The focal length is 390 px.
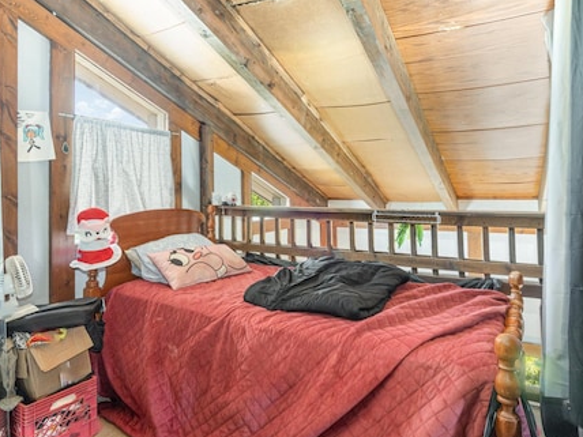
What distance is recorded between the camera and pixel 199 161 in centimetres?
340

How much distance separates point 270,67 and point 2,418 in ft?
7.97

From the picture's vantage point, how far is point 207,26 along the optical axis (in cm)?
221

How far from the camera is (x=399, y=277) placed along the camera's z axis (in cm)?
205

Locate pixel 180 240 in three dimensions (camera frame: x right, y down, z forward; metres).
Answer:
(-0.81, 0.16, 2.74)

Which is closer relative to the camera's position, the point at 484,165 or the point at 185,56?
the point at 185,56

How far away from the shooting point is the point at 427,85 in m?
2.70

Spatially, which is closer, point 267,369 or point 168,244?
point 267,369

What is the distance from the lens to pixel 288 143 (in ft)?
12.7

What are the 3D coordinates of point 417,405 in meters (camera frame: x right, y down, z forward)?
(0.38, 0.58, 1.22)

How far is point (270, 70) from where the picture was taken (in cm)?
266

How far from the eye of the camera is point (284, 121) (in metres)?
3.37

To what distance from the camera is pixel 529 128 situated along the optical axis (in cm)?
303

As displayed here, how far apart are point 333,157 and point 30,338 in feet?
8.86

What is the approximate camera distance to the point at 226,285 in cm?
224

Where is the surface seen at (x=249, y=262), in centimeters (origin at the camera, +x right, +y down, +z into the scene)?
(-33, 33, 294)

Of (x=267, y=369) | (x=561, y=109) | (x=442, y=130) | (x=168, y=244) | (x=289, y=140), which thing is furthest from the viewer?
(x=289, y=140)

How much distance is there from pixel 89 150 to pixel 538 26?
2.75 meters

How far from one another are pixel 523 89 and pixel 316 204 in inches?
107

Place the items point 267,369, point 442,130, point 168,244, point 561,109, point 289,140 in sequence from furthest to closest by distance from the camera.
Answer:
point 289,140, point 442,130, point 168,244, point 267,369, point 561,109

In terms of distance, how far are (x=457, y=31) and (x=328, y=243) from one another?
1471 mm

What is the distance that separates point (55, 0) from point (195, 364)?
2.35 metres

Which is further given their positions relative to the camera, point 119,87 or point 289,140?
point 289,140
